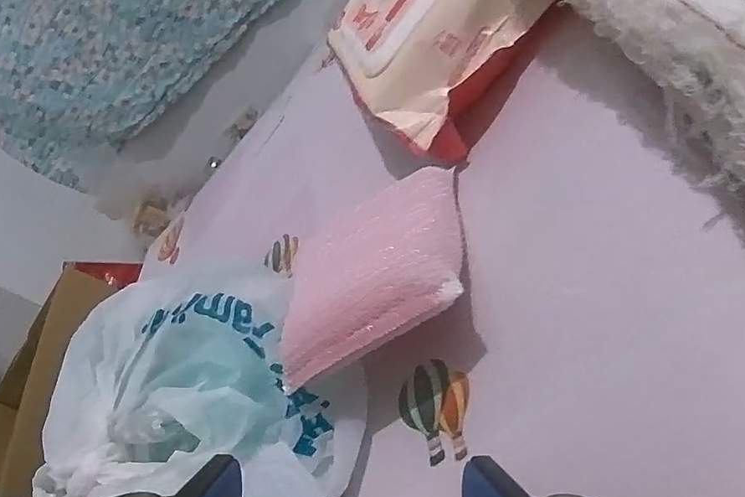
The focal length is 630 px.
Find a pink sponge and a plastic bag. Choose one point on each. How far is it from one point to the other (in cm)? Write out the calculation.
Pink sponge: at (382, 266), depth ≈ 25.3 cm
Plastic bag: at (169, 380), depth ≈ 29.7 cm
Offset in the image plane ≈ 11.2 cm
Depth offset = 29.7 - 25.3 = 4.4 cm
Total distance = √(offset in the image plane² + depth offset²) = √(11.2² + 4.4²) = 12.0 cm
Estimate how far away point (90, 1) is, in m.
1.683
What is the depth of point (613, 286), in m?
0.199
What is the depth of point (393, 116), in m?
0.311
